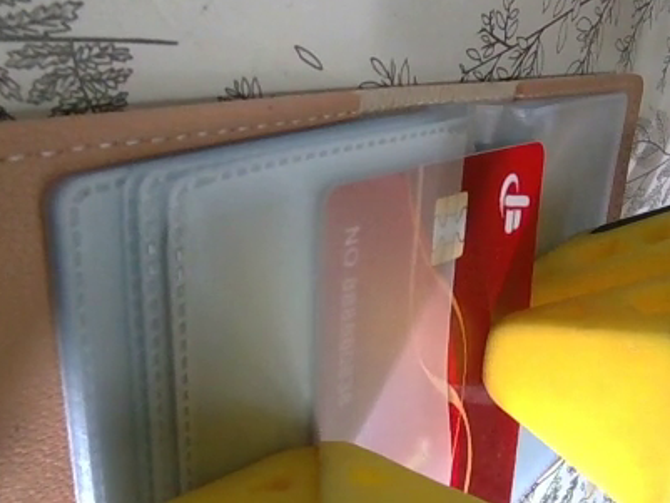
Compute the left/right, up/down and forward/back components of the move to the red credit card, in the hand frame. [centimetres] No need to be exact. right: 2, up: 2, forward: 3
